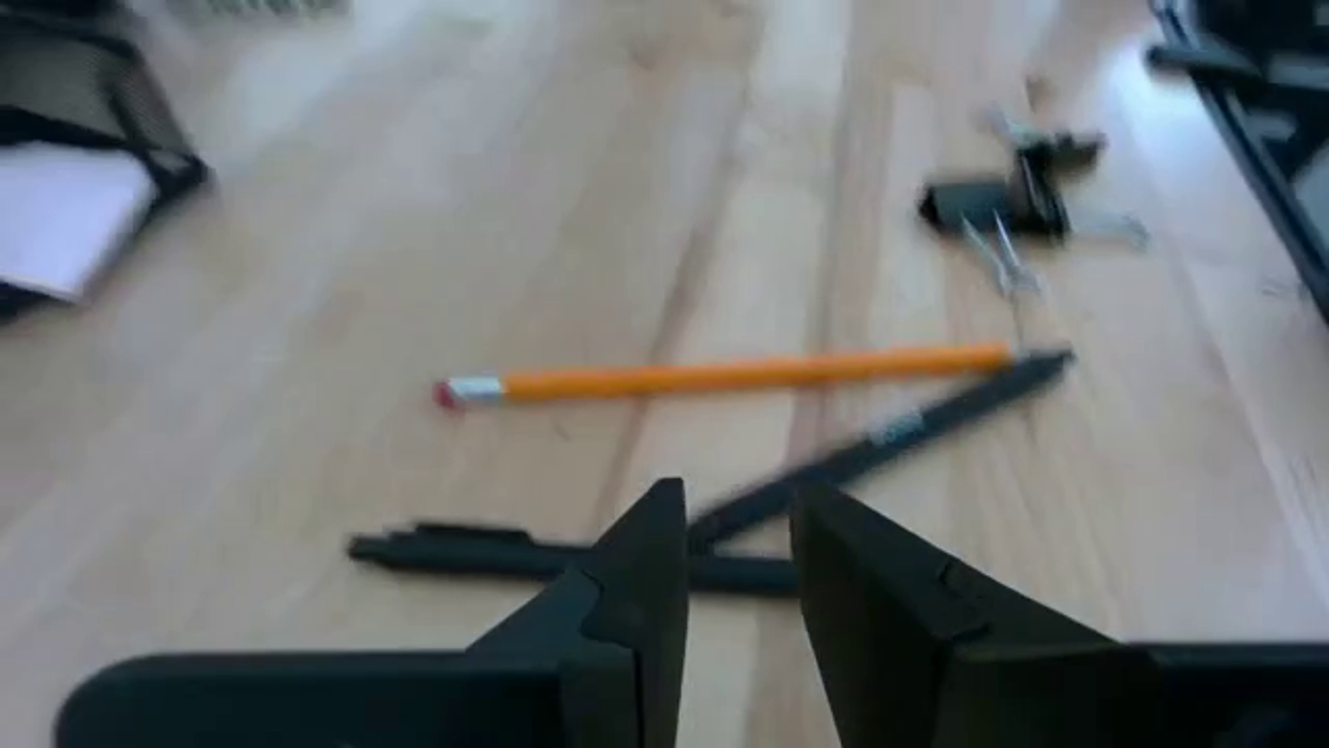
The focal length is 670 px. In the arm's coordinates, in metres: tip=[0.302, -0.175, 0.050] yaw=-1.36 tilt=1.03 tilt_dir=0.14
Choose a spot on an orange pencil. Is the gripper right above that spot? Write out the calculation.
Orange pencil: pixel (725, 375)
Where the gripper would land: (683, 630)
Error right in the picture ≈ 0.014 m
Error up in the picture ≈ 0.078 m
Picture right, in the arm's axes = (cos(yaw), sin(yaw)) = (cos(-1.36), sin(-1.36)) = (0.209, -0.978)
Picture up, in the arm's axes = (-sin(yaw), cos(yaw)) = (0.978, 0.209)
Move = error right · picture right + error up · picture up = 0.014 · (0.209, -0.978) + 0.078 · (0.978, 0.209) = (0.079, 0.003) m
New position = tip + move = (0.302, -0.175) + (0.079, 0.003) = (0.381, -0.172) m
Length of the move = √(0.079² + 0.003²) = 0.079 m
Lined up (within 0.02 m)? 0.079 ≥ 0.02, so no
